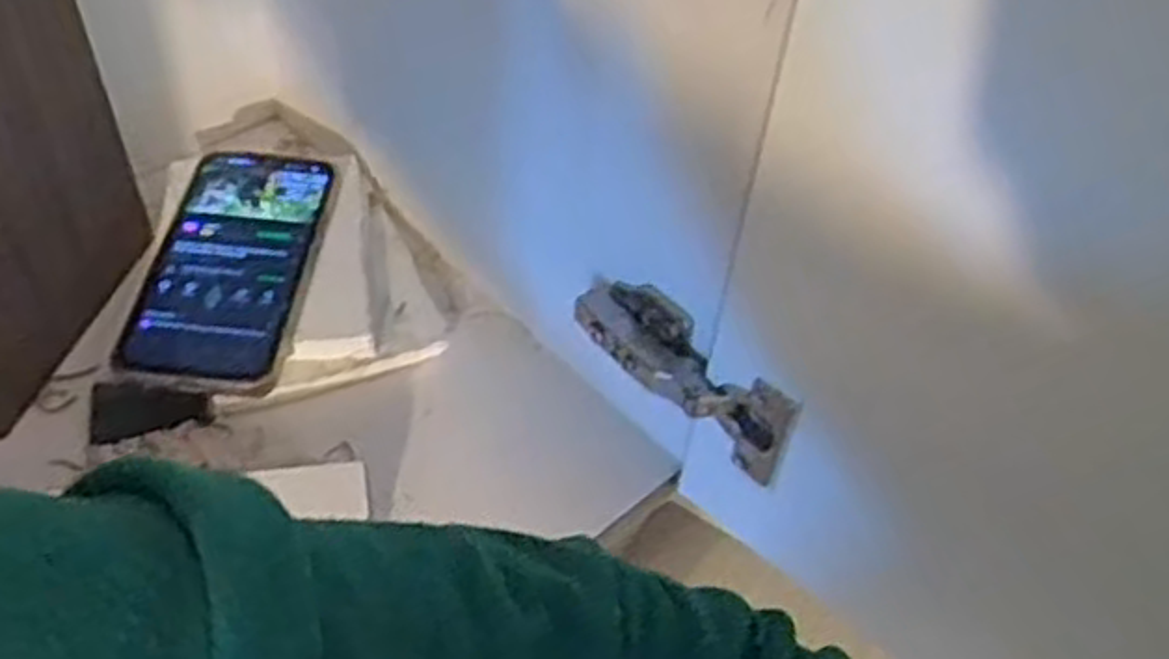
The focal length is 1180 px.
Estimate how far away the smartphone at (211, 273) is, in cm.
62.5
